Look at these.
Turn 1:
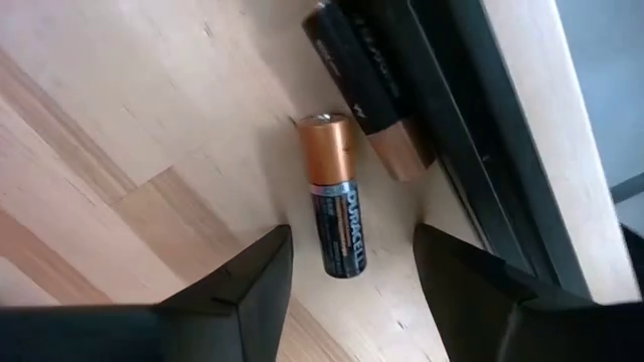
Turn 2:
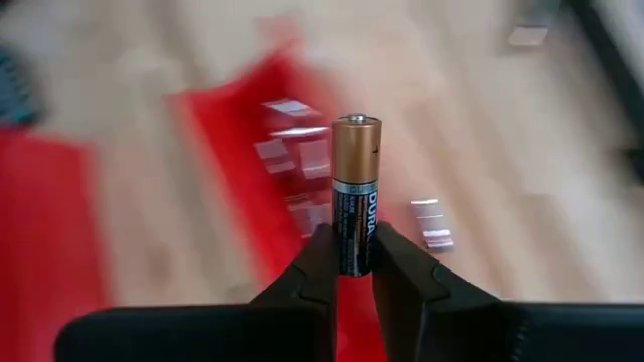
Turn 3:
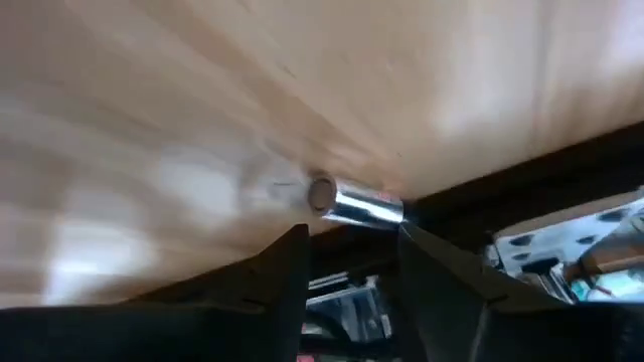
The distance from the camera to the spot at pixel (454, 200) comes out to 13.6 centimeters.
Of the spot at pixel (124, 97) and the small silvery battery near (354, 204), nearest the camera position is the spot at pixel (124, 97).
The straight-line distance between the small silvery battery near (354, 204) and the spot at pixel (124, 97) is 7.4 centimeters.
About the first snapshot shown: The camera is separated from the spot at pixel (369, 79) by 7.8 centimeters.
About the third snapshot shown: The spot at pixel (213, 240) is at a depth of 14.3 centimeters.
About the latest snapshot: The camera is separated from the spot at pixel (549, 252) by 15.8 centimeters.
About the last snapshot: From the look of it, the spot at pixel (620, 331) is 3.5 centimeters from the camera.
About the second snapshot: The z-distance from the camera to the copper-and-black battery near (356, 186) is 9.0 centimeters.
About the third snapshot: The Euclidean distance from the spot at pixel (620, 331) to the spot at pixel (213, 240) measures 13.6 centimeters.
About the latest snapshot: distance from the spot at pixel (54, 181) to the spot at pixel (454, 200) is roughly 13.5 centimeters
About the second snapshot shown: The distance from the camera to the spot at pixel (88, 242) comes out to 38.9 centimeters.
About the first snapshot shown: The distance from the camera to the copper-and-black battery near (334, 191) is 8.8 centimeters.
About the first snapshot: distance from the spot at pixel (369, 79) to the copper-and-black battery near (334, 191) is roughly 3.0 centimeters
